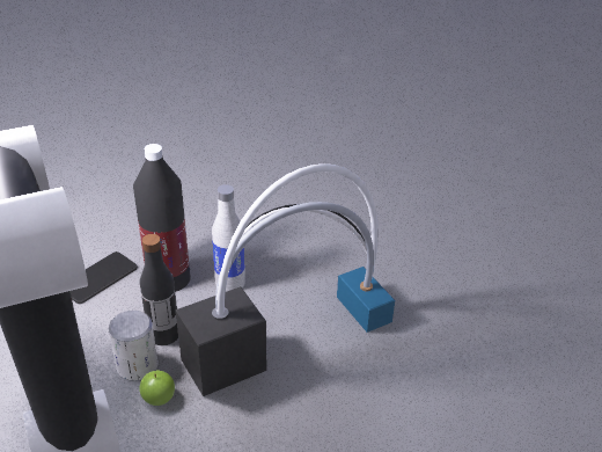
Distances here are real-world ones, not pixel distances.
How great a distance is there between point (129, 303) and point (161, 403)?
11.08 inches

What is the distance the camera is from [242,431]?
4.264 feet

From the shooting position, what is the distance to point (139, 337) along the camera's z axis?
4.321ft

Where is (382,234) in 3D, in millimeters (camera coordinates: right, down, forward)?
(178, 20, 1718)

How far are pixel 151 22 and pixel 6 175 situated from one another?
1.757 metres

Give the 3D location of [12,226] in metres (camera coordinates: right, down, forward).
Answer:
(-0.264, 0.001, 0.717)

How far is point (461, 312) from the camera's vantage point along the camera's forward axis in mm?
1534

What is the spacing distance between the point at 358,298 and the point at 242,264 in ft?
0.790

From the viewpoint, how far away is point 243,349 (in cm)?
133.6

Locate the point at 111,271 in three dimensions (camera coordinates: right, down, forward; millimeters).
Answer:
(-385, 93, 1592)

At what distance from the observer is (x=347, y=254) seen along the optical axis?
5.457 ft

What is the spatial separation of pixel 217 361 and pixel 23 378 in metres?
0.470

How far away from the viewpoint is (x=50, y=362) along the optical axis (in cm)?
85.1

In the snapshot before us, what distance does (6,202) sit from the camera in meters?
0.739

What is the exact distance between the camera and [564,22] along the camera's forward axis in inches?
102.10

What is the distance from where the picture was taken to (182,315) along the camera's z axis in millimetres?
1325
